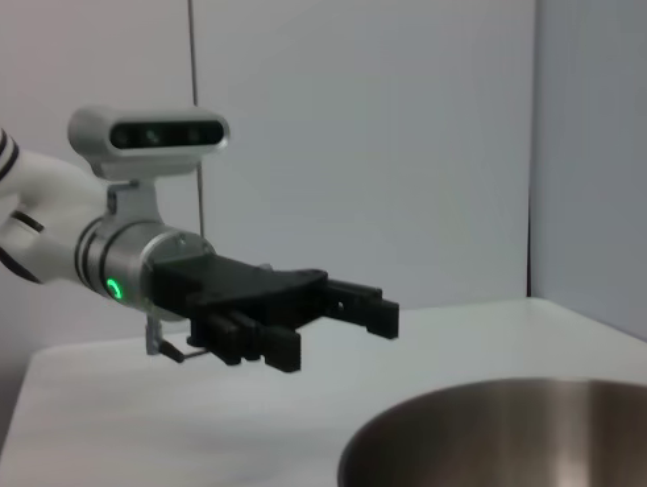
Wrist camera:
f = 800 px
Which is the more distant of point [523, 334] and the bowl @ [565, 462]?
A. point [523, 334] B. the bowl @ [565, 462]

A

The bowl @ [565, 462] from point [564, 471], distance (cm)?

0.5 cm

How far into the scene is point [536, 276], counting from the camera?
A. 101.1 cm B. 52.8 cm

A

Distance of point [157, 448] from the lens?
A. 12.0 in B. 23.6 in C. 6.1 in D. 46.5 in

B

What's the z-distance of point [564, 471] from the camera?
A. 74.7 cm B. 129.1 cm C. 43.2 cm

C

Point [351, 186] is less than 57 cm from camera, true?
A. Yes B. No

B

